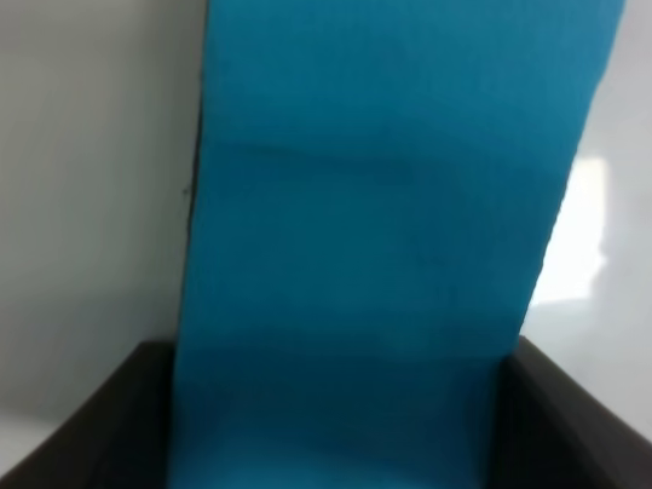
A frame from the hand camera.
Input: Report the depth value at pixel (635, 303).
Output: approximately 13.3 centimetres
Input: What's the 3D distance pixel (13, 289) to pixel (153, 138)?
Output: approximately 3.4 centimetres
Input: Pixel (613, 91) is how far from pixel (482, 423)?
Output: approximately 5.8 centimetres
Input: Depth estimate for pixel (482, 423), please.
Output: approximately 12.0 centimetres
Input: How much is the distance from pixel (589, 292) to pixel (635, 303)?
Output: approximately 0.9 centimetres
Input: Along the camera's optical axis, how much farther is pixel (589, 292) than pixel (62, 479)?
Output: approximately 4.0 centimetres
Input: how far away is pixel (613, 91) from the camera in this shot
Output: approximately 12.0 centimetres
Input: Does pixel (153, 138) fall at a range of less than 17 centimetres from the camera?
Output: yes
